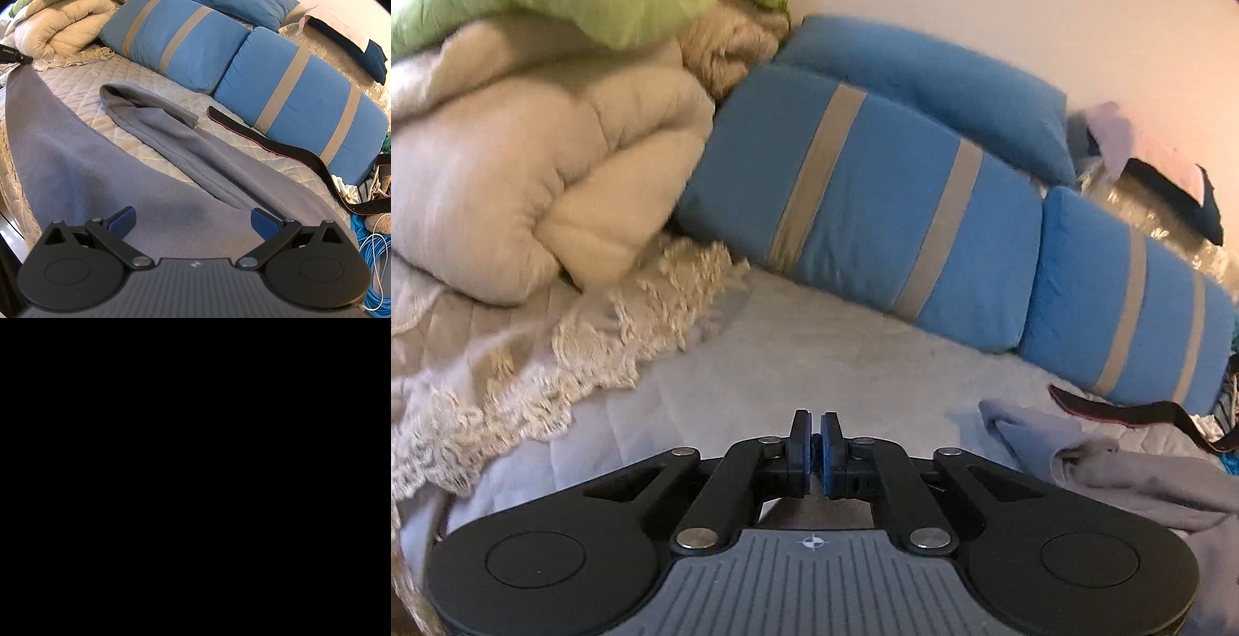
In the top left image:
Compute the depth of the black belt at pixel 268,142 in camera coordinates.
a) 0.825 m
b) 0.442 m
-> b
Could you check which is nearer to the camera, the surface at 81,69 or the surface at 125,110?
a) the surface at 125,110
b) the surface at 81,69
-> a
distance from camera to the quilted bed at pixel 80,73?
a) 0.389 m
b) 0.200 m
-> a
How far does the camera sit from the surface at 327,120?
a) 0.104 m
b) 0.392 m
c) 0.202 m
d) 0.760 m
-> b
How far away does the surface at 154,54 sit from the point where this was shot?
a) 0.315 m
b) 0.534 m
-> b
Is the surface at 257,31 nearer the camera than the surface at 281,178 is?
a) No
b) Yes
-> a
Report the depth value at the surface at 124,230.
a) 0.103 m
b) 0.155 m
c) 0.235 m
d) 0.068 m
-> a
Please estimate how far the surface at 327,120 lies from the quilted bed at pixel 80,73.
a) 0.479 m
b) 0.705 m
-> b
